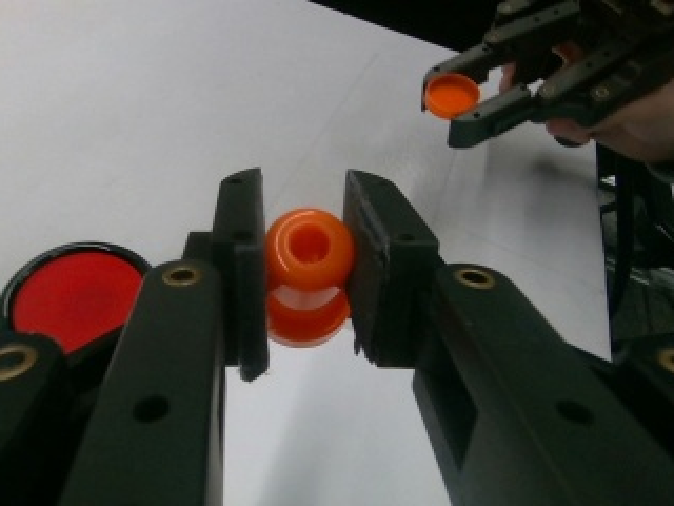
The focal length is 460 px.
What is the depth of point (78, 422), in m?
0.06
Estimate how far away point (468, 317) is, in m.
0.07
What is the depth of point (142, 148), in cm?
28.4
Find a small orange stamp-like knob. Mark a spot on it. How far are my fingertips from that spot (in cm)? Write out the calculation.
Where the fingertips would meet: at (292, 233), depth ≈ 10.8 cm
Small orange stamp-like knob: at (310, 249), depth ≈ 10.2 cm
Ahead = object depth − fingertip depth = 10.2 − 10.8 = -0.6 cm
Right of the fingertips ≈ 0.4 cm
Down from the fingertips ≈ 0.4 cm
Straight-line distance = √(ahead² + right² + down²) = √((-0.6)² + 0.4² + 0.4²) = 0.8 cm
